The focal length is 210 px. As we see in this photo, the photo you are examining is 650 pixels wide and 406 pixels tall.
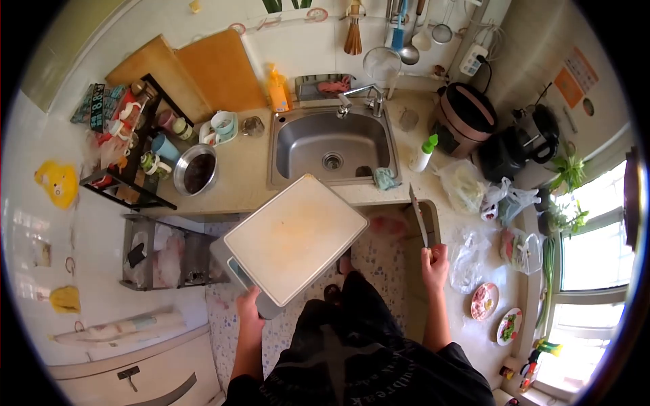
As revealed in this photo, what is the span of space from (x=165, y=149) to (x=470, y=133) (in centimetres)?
135.1

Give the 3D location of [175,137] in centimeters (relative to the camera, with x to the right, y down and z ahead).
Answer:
(-80.3, -33.9, 93.5)

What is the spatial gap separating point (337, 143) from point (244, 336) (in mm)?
959

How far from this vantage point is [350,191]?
2.663 feet

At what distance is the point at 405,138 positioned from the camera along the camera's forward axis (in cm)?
86.6

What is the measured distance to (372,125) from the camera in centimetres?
98.2

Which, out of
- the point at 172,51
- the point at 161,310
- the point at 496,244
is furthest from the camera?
the point at 161,310

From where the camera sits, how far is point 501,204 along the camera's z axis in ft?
2.30

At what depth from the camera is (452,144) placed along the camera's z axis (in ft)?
2.41

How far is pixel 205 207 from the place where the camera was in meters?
0.87

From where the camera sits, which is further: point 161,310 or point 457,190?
point 161,310

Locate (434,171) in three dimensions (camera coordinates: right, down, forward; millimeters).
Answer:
(491, -113, 789)

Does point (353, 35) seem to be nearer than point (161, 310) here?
Yes

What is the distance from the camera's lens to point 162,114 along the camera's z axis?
78.7 centimetres

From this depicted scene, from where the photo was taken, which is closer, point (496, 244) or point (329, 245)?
point (329, 245)

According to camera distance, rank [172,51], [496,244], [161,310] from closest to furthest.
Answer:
[172,51] < [496,244] < [161,310]

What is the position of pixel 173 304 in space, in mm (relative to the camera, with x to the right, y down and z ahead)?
(-896, 653, 935)

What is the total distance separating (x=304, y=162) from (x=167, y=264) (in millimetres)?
945

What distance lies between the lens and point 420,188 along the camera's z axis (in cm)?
80.4

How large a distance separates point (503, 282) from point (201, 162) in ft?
5.27

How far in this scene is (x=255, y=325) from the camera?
1.457ft

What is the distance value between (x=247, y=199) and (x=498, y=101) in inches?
46.82

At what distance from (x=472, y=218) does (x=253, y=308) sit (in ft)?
3.02
